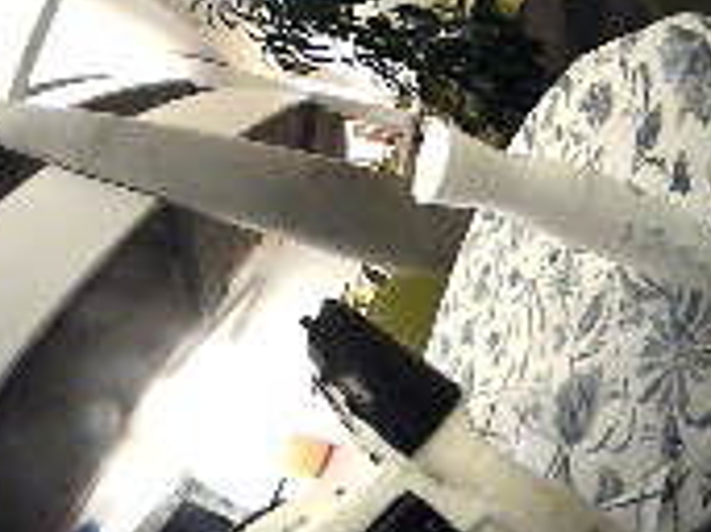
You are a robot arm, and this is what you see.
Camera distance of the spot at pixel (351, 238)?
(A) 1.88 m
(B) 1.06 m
(A)
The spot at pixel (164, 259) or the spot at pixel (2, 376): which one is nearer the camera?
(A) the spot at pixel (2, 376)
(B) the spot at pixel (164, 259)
(A)
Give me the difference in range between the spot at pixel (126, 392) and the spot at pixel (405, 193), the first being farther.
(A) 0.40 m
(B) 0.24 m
(A)
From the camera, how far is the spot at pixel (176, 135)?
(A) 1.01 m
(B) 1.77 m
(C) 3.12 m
(B)
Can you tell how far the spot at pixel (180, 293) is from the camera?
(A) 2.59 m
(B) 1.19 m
(A)
